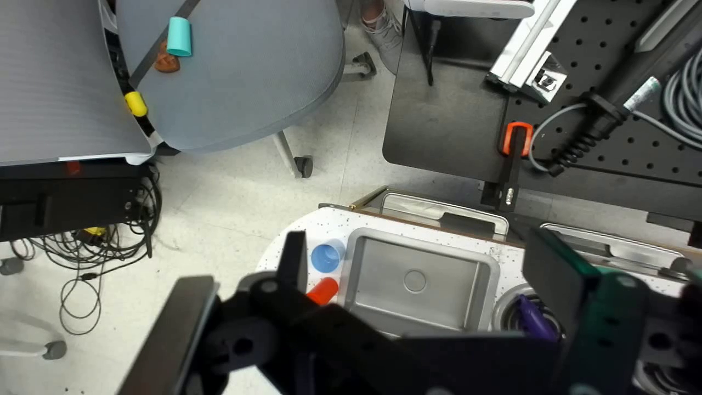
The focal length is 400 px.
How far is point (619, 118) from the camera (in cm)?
43.2
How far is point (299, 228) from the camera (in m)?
0.724
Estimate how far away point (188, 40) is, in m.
0.837
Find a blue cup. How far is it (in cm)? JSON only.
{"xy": [327, 253], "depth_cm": 64.8}
